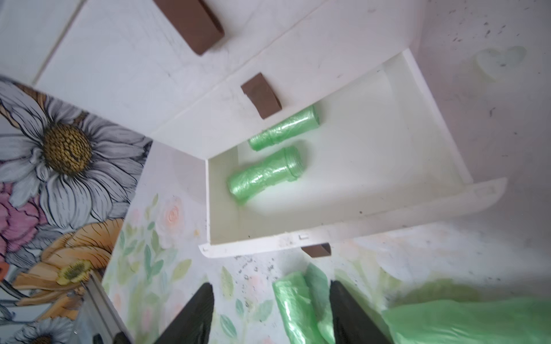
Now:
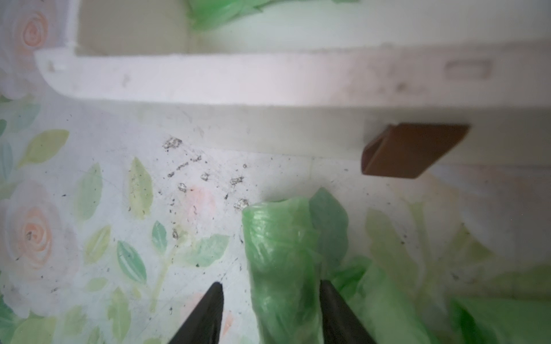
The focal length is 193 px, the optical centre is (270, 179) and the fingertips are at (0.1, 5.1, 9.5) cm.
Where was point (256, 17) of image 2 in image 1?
[263, 191]
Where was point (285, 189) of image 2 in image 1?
[293, 267]
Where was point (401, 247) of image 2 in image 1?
[356, 287]
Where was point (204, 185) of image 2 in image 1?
[256, 274]
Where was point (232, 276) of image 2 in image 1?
[278, 323]
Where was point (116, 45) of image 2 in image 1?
[219, 234]
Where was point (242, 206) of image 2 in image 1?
[275, 281]
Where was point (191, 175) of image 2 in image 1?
[249, 270]
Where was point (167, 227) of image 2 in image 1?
[242, 301]
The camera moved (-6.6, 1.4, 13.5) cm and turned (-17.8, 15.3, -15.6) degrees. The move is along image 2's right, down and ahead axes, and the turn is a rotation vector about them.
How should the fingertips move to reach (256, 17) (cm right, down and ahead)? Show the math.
Same point in image 1: (263, 191)
Lens distortion: small, but non-square pixels can throw off triangulation
Depth ≈ 12.2 cm
Right of the camera ≈ -0.9 cm
Down from the camera ≈ -9.6 cm
Offset = (right, down, depth) - fingertips = (-0.9, -9.6, 12.2) - (0.1, 5.1, 9.5) = (-1.0, -14.7, 2.7) cm
Would closing now pinch that exact spot? no
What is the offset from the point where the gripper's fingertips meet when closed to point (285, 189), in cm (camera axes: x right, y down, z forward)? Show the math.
Same point in image 1: (293, 267)
Lens distortion: small
With the camera's turn undone = (293, 267) rotated by (17.8, -15.3, 15.6) degrees = (226, 199)
Shift in x = 226 - 285 = -59 px
Pixels from centre = 226 - 270 = -44 px
Depth = (focal length · move right - pixels from centre · move ahead) / shift = (193 · (-6.6) - (-44) · 13.5) / (-59) = (-1273.8 - (-594)) / (-59) = -679.8 / (-59) = 11.5 cm
Right of the camera = (x - centre x) · depth / focal length = (285 - 270) · 11.5 / 193 = 0.9 cm
Down from the camera = (y - centre y) · depth / focal length = (189 - 179) · 11.5 / 193 = 0.6 cm
Offset = (right, down, depth) - fingertips = (0.9, 0.6, 11.5) - (0.1, 5.1, 9.5) = (0.8, -4.5, 2.0) cm
Would closing now pinch that exact spot? no
